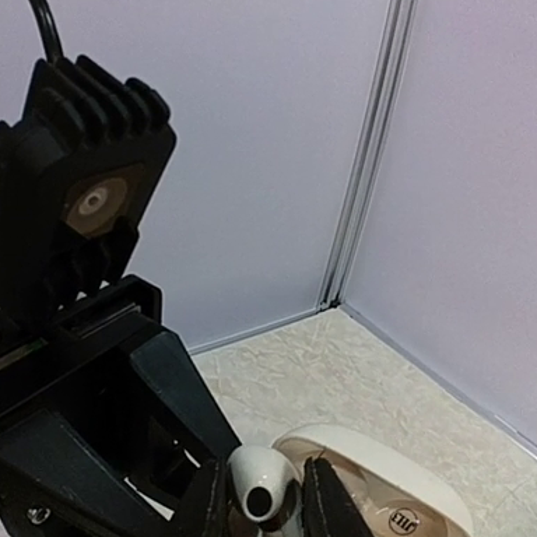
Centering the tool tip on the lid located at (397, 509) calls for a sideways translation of 3.1 cm to the right.
